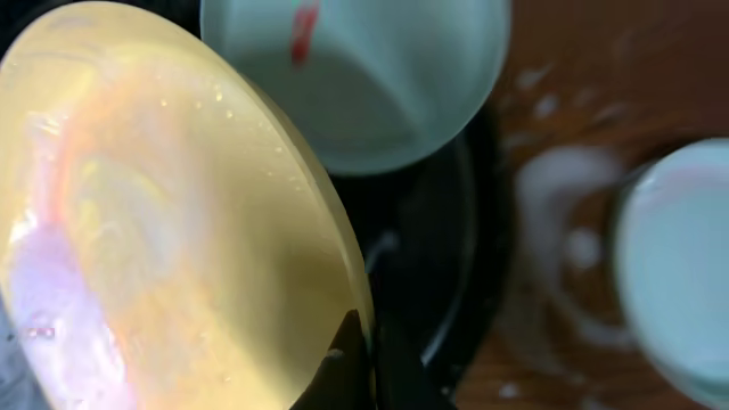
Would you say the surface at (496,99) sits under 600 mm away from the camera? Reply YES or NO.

YES

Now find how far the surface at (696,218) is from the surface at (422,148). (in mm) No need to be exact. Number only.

228

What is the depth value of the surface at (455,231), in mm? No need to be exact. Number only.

254

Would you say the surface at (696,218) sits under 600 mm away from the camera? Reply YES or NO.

YES

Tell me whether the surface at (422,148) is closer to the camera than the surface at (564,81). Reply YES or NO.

YES

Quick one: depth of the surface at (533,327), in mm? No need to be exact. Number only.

252

